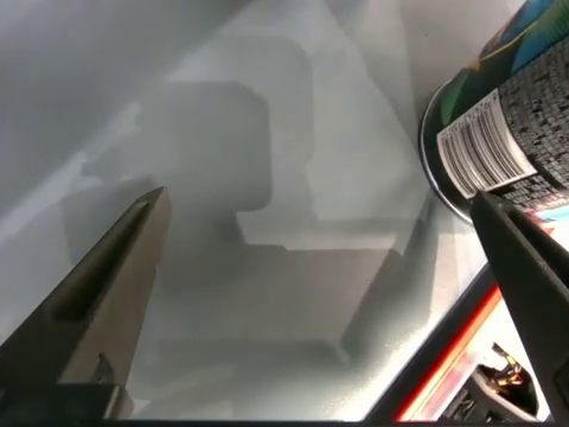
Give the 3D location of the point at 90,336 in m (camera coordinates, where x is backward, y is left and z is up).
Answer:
(-0.077, 0.038, -0.024)

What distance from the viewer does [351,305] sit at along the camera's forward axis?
13.4cm

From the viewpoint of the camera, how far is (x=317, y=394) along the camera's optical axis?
128 millimetres

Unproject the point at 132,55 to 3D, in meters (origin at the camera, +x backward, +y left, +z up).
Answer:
(-0.149, 0.058, 0.060)

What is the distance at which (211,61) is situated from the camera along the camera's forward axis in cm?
14.9

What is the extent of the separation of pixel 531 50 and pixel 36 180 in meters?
0.160

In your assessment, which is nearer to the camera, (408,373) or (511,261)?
(511,261)

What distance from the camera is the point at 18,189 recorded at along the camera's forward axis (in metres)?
0.138

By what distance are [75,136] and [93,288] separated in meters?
0.077

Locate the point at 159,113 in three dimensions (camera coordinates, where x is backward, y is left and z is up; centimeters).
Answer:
(-14.5, 4.6, 3.7)

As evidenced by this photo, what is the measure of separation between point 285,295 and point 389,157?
0.065 m

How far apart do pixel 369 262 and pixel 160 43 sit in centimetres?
11.4

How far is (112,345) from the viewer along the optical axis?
3.37 inches

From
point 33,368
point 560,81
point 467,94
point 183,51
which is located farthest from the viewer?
point 183,51

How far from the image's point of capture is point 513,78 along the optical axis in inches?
4.13

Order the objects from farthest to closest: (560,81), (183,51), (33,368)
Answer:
1. (183,51)
2. (560,81)
3. (33,368)

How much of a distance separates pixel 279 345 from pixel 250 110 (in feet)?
0.281

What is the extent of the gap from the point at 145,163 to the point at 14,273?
2.24 inches

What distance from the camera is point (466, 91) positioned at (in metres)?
0.124

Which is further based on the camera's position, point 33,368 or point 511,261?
point 511,261

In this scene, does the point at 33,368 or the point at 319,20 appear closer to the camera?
the point at 33,368

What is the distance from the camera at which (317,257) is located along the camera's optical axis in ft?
0.448

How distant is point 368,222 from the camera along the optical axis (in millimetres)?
140
